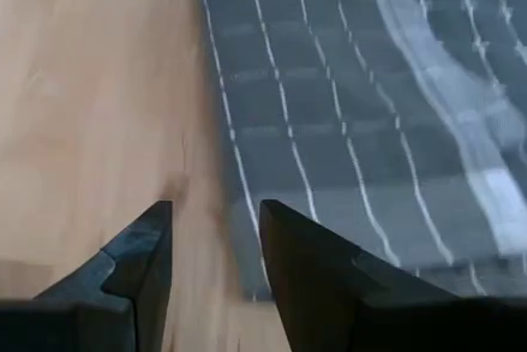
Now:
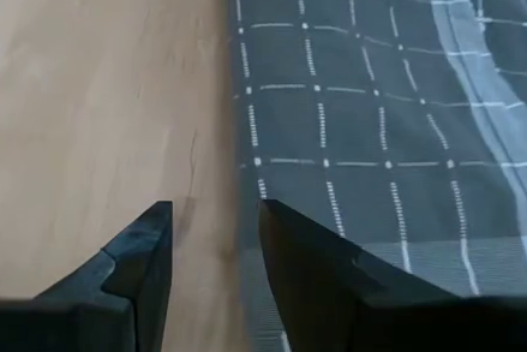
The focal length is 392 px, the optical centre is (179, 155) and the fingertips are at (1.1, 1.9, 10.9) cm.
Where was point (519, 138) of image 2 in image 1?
[458, 96]
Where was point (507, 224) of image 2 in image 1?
[452, 165]
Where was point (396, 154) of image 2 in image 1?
[349, 119]
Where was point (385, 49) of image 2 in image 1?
[336, 37]
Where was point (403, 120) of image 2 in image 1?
[354, 90]
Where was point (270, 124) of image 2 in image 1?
[240, 105]
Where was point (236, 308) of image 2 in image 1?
[230, 260]
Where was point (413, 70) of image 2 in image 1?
[362, 50]
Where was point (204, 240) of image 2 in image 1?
[199, 209]
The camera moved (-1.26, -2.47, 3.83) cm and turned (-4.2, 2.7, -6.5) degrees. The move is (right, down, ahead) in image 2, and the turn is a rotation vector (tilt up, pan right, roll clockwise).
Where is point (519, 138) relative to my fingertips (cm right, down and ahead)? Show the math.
In image 1: (458, 96)
Lens distortion: small
Without the rotation = (458, 96) rotated by (4.2, -2.7, 6.5) degrees = (440, 99)
Parallax in x = 440 - 519 = -79 px
Pixels from centre = 440 - 179 = 261 px
Depth = (focal length * move right - pixels from centre * move ahead) / parallax = (392 * (-1.26) - 261 * 3.83) / (-79) = (-493.92 - 999.63) / (-79) = -1493.55 / (-79) = 18.9 cm
Right of the camera ~ 16.6 cm
Down from the camera ~ -0.8 cm
From the fingertips = (right, down, depth) - fingertips = (16.6, -0.8, 18.9) - (1.1, 1.9, 10.9) = (15.5, -2.7, 8.0) cm
Would closing now pinch that exact spot? no
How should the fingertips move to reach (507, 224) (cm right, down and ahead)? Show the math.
In image 1: (452, 165)
Lens distortion: small
Without the rotation = (452, 165) rotated by (4.2, -2.7, 6.5) degrees = (424, 165)
Parallax in x = 424 - 507 = -83 px
Pixels from centre = 424 - 179 = 245 px
Depth = (focal length * move right - pixels from centre * move ahead) / parallax = (392 * (-1.26) - 245 * 3.83) / (-83) = (-493.92 - 938.35) / (-83) = -1432.27 / (-83) = 17.3 cm
Right of the camera ~ 14.7 cm
Down from the camera ~ 3.1 cm
From the fingertips = (right, down, depth) - fingertips = (14.7, 3.1, 17.3) - (1.1, 1.9, 10.9) = (13.6, 1.2, 6.4) cm
Would closing now pinch that exact spot? no
